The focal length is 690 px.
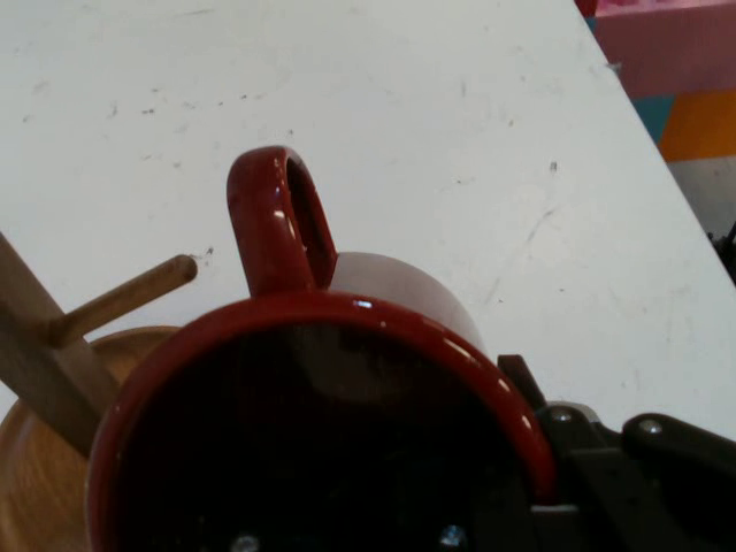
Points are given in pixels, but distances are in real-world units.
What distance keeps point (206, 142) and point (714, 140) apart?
992 mm

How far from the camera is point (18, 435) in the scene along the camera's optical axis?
0.361 meters

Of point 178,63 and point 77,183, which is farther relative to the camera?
point 178,63

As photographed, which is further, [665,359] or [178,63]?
[178,63]

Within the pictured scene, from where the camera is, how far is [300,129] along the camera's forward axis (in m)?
0.502

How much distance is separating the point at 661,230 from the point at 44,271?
1.256ft

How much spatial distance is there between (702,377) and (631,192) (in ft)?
0.432

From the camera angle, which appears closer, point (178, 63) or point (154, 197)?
point (154, 197)

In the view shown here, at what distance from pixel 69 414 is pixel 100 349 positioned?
129 millimetres

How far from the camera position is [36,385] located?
254 mm

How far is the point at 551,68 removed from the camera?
20.35 inches

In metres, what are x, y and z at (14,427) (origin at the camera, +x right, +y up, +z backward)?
(-0.184, -0.079, -0.364)

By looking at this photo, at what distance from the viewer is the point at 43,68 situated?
0.567m

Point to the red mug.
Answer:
(323, 438)

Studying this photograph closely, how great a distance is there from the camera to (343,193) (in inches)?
18.18

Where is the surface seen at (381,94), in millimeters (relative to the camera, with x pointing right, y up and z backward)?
(9, 134, -516)

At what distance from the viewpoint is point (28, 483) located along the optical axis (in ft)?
1.135

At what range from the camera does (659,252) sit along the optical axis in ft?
1.354
